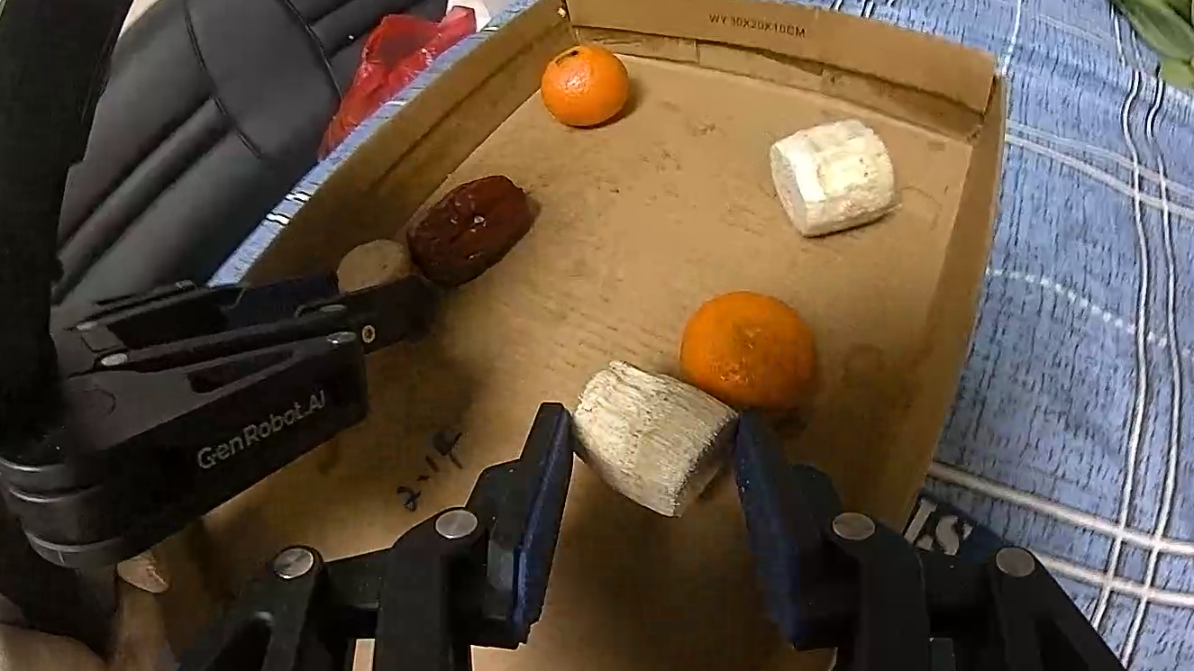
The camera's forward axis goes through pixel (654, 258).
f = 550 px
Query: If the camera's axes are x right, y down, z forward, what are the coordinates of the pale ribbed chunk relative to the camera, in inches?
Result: [0.1, 1.3, 4.2]
